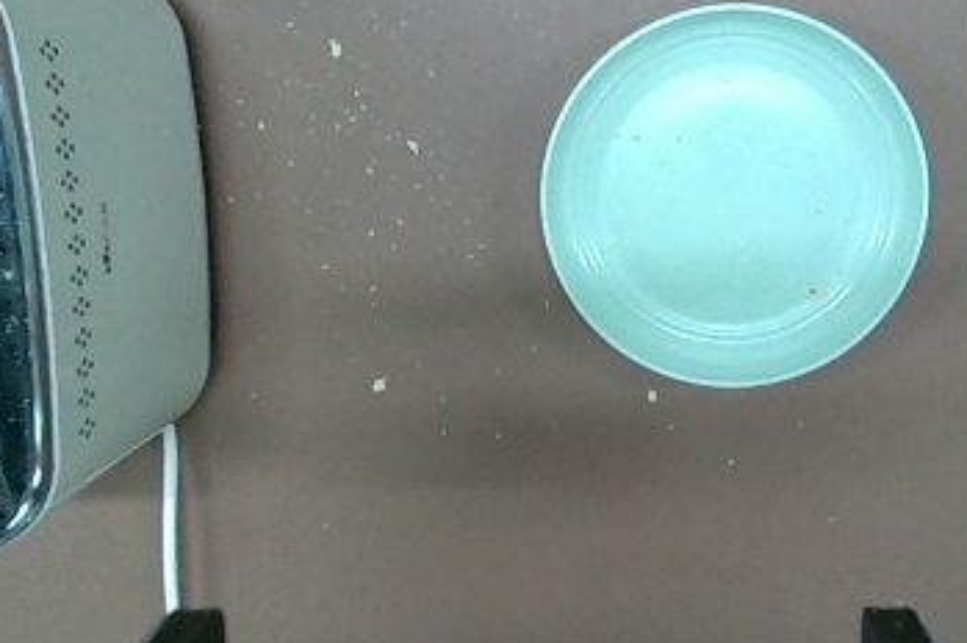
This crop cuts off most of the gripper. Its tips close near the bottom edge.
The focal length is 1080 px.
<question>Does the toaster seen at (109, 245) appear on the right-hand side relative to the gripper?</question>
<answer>No</answer>
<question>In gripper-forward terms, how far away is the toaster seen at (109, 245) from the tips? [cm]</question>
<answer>30.5</answer>
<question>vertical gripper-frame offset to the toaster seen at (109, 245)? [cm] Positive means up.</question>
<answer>2.7</answer>
